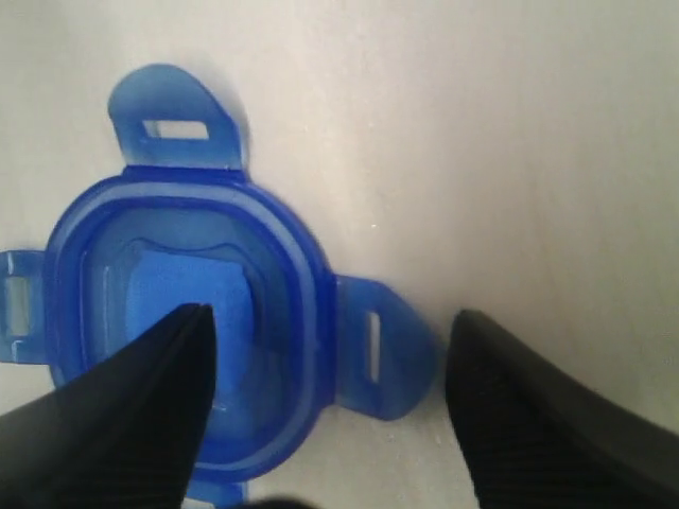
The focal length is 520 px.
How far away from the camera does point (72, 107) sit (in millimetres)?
137

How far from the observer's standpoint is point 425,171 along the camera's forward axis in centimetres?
11.4

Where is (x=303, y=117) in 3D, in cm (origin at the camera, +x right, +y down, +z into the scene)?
(-0.8, -2.6, 12.1)

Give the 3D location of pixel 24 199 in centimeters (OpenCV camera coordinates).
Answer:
(-8.6, -0.8, 14.5)

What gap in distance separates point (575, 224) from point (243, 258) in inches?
2.91

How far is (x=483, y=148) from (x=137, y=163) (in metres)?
0.083

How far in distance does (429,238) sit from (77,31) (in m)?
0.103

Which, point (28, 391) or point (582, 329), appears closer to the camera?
point (582, 329)

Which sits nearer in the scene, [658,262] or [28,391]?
[658,262]

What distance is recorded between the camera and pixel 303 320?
0.123m

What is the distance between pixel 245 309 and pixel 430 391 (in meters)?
0.048

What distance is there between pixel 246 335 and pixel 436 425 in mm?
49

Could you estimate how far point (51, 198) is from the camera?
142 millimetres

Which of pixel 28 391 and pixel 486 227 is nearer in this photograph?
pixel 486 227

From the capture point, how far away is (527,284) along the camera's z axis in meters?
0.112

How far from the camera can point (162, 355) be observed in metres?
0.095

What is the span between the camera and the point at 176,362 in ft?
0.319

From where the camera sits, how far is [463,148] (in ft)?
0.367

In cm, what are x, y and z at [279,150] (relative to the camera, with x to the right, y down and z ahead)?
(-1.4, -1.9, 12.3)

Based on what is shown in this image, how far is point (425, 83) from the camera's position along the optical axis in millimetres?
112

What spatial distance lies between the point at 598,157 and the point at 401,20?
49 mm
